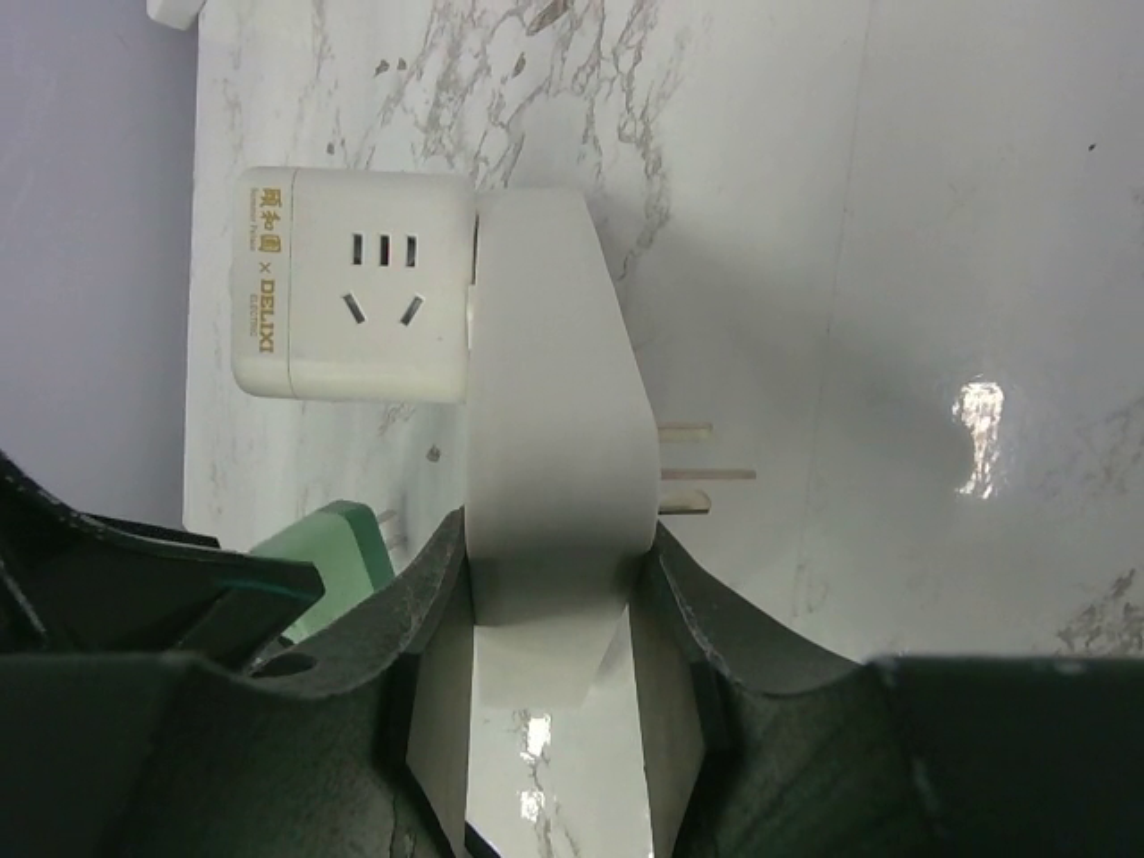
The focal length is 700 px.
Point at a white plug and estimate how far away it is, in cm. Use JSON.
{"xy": [351, 276], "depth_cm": 16.6}
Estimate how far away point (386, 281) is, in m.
0.17
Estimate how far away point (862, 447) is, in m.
0.15
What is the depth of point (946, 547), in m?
0.14
